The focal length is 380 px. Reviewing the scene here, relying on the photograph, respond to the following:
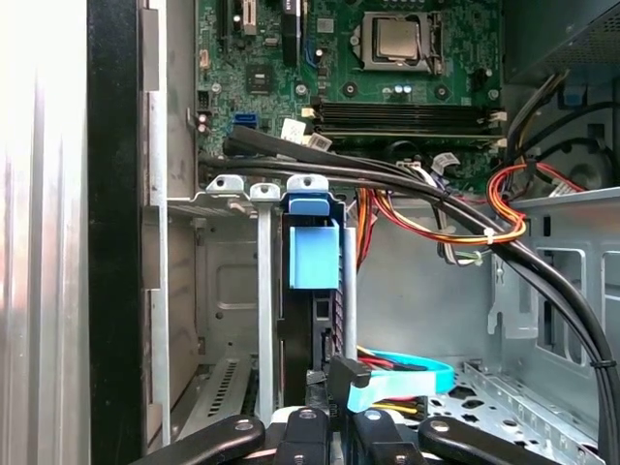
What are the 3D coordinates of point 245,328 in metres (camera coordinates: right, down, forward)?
(-0.053, 0.074, 0.310)

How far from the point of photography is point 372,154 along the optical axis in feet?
0.957

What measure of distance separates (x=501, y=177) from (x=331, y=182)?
5.48 inches

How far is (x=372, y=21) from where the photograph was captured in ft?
0.982

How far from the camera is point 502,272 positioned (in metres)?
0.268

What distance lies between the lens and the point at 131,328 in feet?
0.454

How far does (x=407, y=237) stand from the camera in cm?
32.4

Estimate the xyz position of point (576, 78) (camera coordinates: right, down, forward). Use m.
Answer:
(0.218, -0.130, 0.310)

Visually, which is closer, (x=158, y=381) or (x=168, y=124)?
(x=158, y=381)

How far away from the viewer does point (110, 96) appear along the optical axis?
0.137 meters

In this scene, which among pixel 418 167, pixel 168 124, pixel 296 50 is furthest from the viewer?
pixel 418 167

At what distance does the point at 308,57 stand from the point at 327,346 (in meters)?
0.224

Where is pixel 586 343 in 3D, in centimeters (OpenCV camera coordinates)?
(14.4, 5.5, 19.7)

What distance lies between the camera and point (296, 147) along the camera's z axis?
0.750 ft

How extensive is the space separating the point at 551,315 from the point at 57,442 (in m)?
0.417

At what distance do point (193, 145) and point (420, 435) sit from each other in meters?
0.247

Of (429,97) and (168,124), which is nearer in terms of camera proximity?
(168,124)

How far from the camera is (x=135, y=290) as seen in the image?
13.8cm

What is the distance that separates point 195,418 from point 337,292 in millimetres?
104

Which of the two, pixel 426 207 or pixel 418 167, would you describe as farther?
pixel 426 207

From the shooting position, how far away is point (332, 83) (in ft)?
0.986

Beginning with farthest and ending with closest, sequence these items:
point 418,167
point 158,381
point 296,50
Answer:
point 418,167 → point 296,50 → point 158,381

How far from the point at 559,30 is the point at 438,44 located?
83 millimetres
